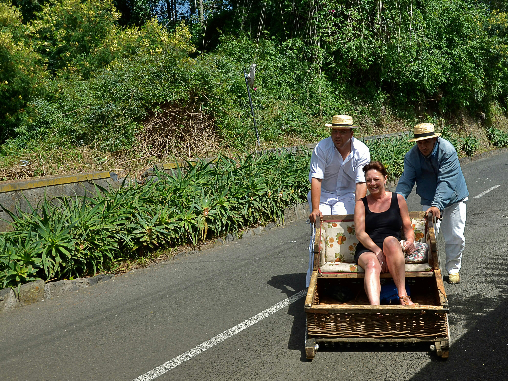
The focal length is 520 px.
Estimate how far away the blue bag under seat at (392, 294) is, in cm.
496.9
